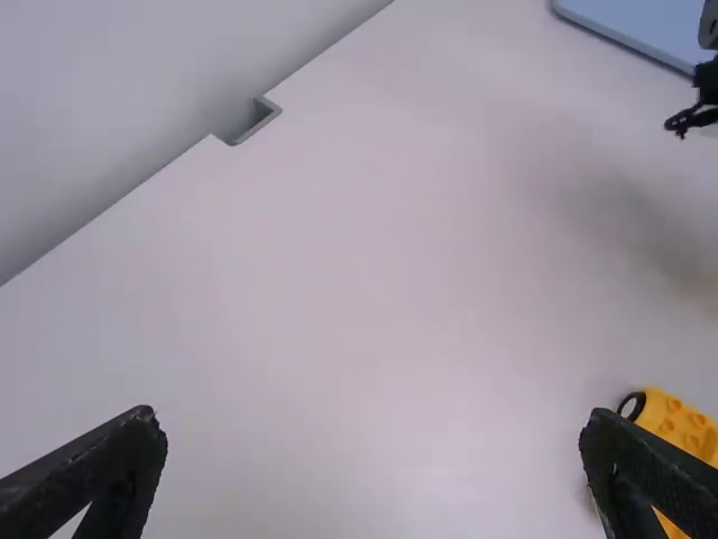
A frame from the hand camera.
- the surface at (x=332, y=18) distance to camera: 0.488 m.
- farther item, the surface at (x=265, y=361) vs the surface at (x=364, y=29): The surface at (x=364, y=29).
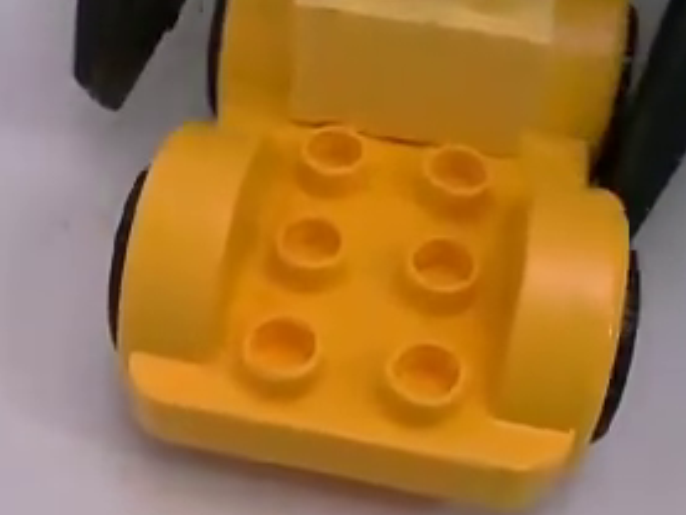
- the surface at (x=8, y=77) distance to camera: 0.169 m.
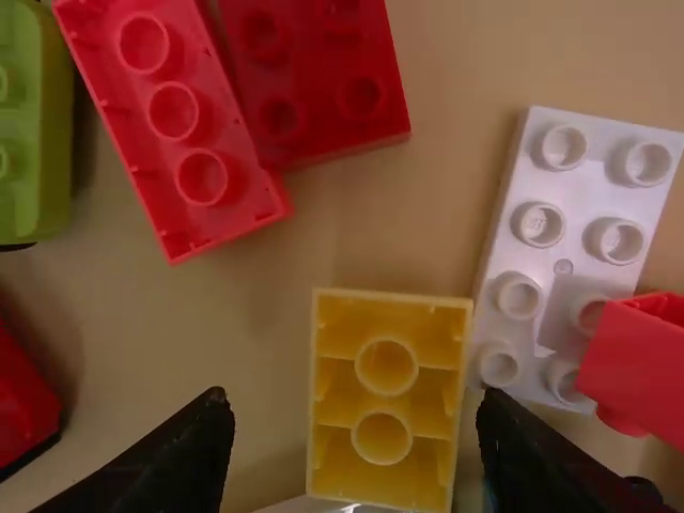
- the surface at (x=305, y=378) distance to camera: 0.115 m.
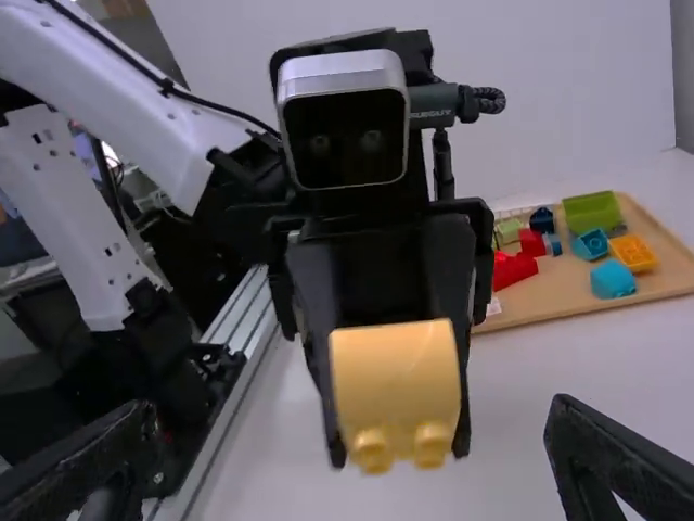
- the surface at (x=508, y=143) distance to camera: 0.752 m.
